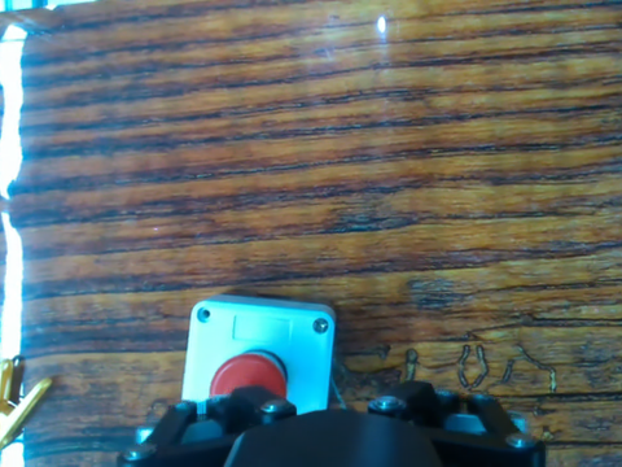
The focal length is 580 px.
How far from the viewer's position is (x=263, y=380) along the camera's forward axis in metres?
0.257

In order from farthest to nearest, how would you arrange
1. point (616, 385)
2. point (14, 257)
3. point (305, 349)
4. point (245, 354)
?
point (14, 257) → point (616, 385) → point (305, 349) → point (245, 354)

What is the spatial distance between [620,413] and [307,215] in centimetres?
22.1

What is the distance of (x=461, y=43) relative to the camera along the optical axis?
1.157 feet

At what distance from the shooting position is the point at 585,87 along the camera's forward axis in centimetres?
34.7

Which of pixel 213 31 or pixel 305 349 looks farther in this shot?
pixel 213 31

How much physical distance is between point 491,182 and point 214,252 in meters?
0.174

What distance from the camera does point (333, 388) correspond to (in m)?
0.353

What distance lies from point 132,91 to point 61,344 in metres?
0.159

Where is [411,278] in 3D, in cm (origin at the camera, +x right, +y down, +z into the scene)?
(6.1, 2.7, 35.2)

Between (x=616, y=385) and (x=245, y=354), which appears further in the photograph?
(x=616, y=385)

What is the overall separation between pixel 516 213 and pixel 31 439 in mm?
322

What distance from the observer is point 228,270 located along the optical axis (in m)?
0.359

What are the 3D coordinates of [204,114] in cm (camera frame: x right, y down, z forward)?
(-6.5, -7.3, 36.2)

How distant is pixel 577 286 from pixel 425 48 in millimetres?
170

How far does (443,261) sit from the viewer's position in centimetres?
35.1

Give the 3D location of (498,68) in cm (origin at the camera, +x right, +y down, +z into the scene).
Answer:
(11.4, -10.1, 35.1)

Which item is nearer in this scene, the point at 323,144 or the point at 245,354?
the point at 245,354

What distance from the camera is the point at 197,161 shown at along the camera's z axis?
362 mm

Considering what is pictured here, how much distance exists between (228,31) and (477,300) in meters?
0.223

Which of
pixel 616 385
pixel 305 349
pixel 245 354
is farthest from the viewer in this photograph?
pixel 616 385

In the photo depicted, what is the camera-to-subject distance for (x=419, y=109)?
35.4cm

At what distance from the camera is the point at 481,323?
13.74 inches
